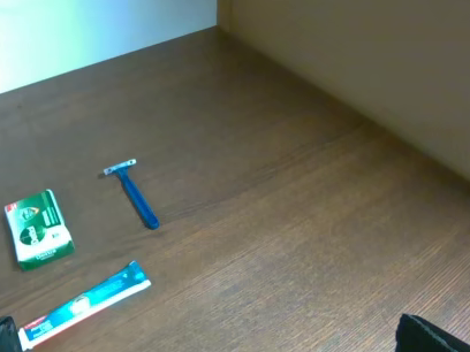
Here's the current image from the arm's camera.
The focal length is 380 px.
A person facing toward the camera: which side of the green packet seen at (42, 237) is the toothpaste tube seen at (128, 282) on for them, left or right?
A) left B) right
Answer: A)
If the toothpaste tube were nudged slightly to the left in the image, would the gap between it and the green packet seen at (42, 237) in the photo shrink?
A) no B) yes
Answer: B)
